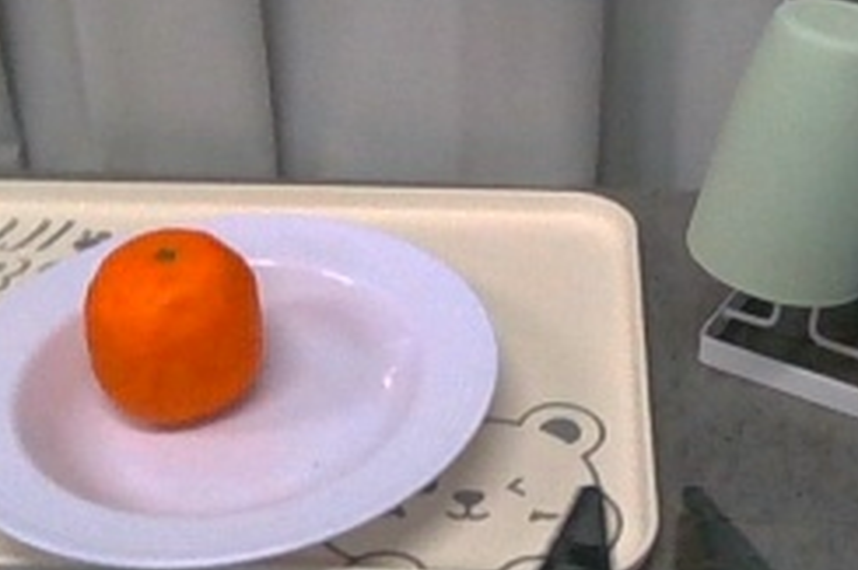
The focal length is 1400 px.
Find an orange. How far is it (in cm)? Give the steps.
Position in the image: (169, 312)
Edges: (173, 229), (173, 424)
Size in the image = 424 - 229 = 195 px
Actual size: about 7.9 cm
Depth = focal length * actual size / size in the image = 1400 * 7.9 / 195 = 56.7 cm
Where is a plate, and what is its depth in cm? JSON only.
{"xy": [372, 386], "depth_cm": 59.2}
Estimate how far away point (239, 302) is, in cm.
56.2
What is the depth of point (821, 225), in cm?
54.9
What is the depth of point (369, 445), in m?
0.554
